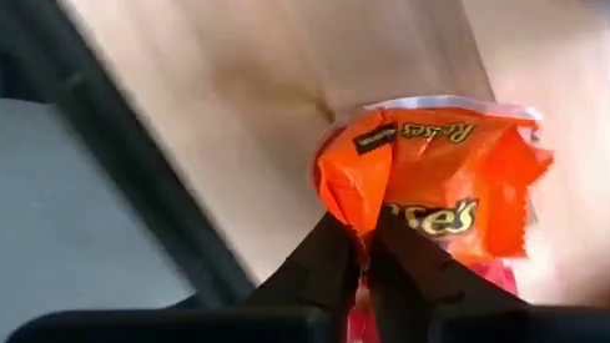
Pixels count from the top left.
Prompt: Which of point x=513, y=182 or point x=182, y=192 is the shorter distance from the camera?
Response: Point x=513, y=182 is the nearer one.

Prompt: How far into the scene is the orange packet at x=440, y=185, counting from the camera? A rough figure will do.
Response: Around 99 mm.

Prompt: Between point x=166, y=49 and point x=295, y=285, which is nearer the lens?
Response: It looks like point x=295, y=285 is nearer.

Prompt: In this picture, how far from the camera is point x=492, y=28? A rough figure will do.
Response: Looks like 107 mm.

